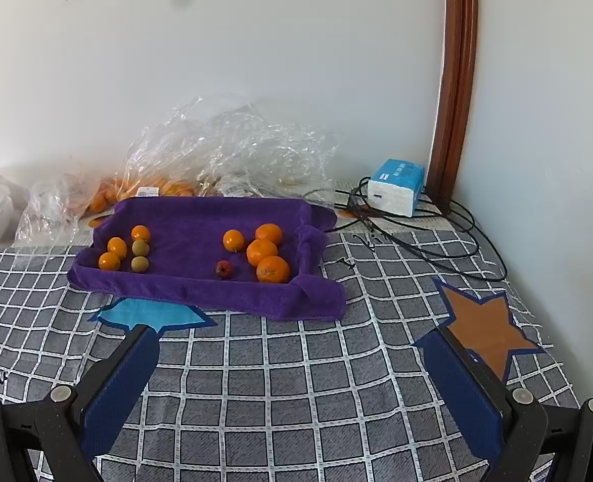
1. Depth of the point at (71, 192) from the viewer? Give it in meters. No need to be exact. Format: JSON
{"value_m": 0.49}
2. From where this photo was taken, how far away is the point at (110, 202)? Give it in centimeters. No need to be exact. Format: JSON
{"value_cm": 57}
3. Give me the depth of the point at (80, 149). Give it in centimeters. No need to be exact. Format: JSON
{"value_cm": 57}
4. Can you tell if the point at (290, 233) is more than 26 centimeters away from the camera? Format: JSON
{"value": true}
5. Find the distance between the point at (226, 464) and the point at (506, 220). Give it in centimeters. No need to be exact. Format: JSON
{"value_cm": 57}
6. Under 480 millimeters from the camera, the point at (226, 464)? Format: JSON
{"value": true}
